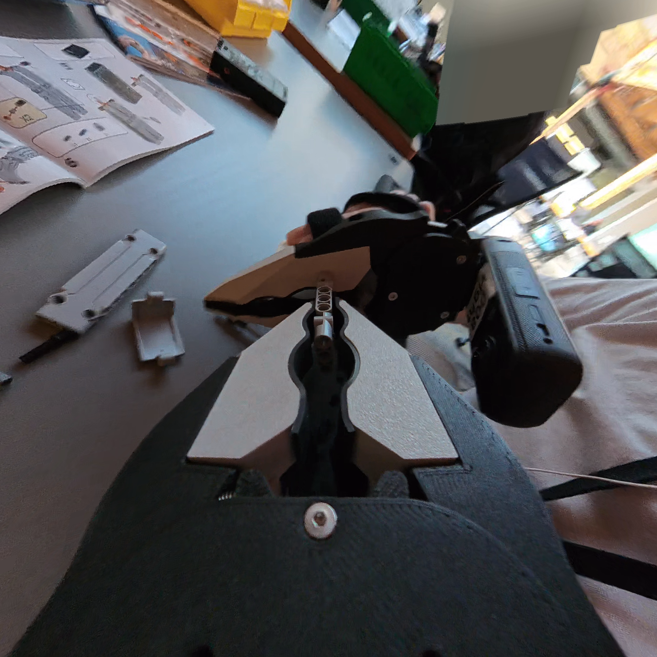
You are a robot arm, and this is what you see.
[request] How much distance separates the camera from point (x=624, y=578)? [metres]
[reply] Somewhere near 0.151 metres.
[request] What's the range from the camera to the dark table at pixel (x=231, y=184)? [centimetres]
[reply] Roughly 29.5 centimetres from the viewpoint.
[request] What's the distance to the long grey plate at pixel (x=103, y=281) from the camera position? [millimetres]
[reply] That's 173 millimetres.
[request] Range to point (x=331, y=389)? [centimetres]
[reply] The depth is 21.7 centimetres.
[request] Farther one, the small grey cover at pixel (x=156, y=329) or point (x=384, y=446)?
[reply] Looks like the small grey cover at pixel (x=156, y=329).
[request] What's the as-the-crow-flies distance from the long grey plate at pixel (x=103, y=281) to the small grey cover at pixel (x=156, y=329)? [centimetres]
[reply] Close to 4.2 centimetres.
